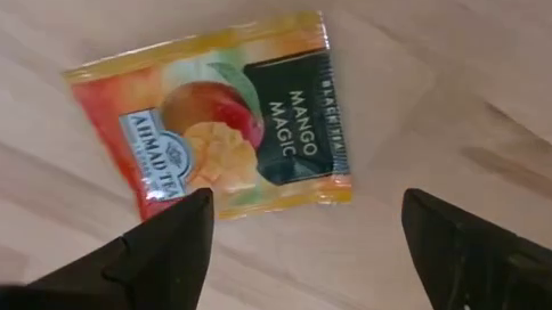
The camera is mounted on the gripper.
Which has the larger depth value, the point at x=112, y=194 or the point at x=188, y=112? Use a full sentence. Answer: Of the pair the point at x=112, y=194 and the point at x=188, y=112, the one farther out is the point at x=112, y=194.
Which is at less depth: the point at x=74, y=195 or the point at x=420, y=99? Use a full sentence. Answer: Between the point at x=74, y=195 and the point at x=420, y=99, the one that comes first in depth is the point at x=420, y=99.
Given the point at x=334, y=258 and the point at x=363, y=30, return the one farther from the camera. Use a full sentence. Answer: As for the point at x=334, y=258 and the point at x=363, y=30, the farther away is the point at x=334, y=258.
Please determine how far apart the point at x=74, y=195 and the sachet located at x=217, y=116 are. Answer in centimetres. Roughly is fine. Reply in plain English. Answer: Straight-line distance, the point at x=74, y=195 to the sachet located at x=217, y=116: 6 centimetres.
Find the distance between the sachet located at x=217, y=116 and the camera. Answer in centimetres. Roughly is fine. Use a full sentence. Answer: Looking through the camera, the sachet located at x=217, y=116 is about 11 centimetres away.
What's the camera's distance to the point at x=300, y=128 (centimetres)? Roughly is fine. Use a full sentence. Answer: The point at x=300, y=128 is at a depth of 11 centimetres.
